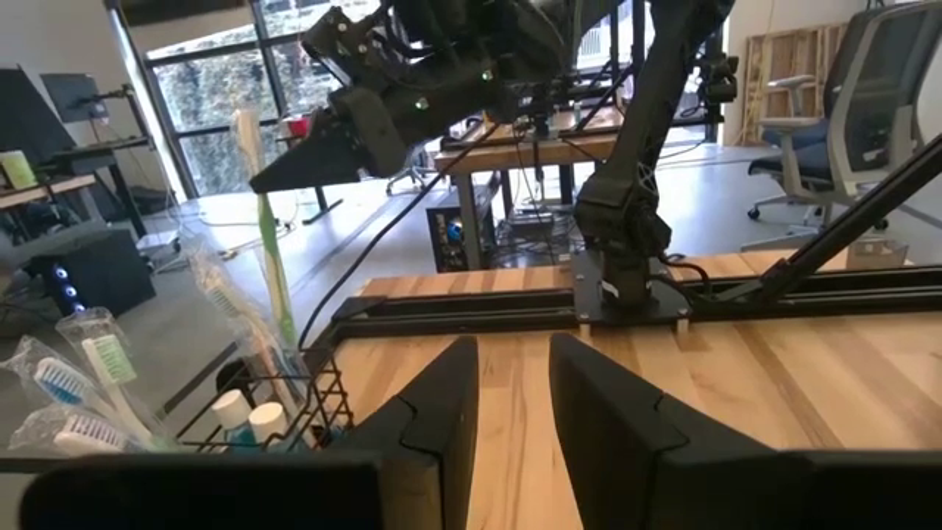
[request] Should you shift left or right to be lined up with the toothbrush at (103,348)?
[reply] Left
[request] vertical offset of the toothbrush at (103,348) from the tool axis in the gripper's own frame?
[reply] 0.076 m down
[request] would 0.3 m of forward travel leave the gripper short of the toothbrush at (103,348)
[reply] Nope
